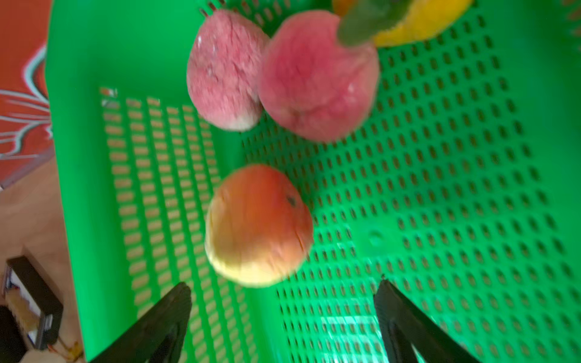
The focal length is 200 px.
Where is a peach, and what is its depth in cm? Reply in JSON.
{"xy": [317, 77], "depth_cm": 9.2}
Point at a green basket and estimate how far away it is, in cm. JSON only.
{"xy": [442, 198], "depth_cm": 11.8}
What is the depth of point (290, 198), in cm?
11.7
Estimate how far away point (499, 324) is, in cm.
10.9
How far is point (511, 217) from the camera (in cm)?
10.6
